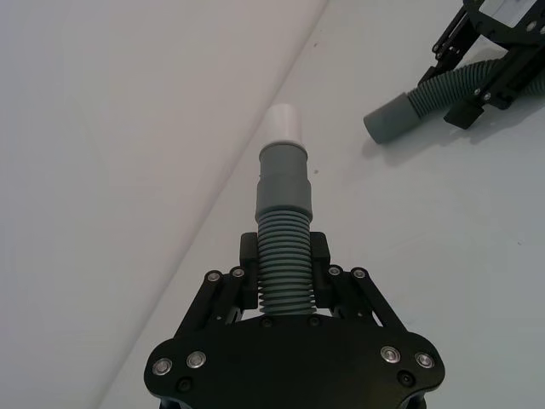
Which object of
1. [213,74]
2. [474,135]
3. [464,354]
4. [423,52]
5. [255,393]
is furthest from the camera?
[213,74]

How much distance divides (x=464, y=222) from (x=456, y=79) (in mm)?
132

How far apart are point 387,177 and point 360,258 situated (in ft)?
0.279

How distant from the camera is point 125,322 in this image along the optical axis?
553 millimetres

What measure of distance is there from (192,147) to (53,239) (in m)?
0.253

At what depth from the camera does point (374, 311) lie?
12.5 cm

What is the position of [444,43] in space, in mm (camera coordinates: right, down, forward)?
(158, -149, 305)

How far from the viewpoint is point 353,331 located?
0.352 feet

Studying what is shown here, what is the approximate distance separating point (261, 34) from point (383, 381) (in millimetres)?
666

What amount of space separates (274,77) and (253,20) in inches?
4.24

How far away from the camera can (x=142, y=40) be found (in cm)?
50.7

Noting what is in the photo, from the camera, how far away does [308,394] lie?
3.44 inches

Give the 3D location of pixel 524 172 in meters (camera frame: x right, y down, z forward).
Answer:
(0.178, -0.023, 0.233)

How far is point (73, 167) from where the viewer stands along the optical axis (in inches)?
18.56

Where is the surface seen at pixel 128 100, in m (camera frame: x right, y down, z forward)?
(-0.218, -0.159, 0.506)

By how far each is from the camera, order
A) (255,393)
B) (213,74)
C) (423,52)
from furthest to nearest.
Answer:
(213,74) > (423,52) > (255,393)

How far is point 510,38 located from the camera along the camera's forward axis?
231mm

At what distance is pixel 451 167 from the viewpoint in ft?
0.908

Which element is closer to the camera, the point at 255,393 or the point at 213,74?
the point at 255,393

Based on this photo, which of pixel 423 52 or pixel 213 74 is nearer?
pixel 423 52

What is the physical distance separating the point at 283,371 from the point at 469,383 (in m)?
0.156

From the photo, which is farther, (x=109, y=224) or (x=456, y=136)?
(x=109, y=224)

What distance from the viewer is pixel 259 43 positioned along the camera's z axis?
63.8cm
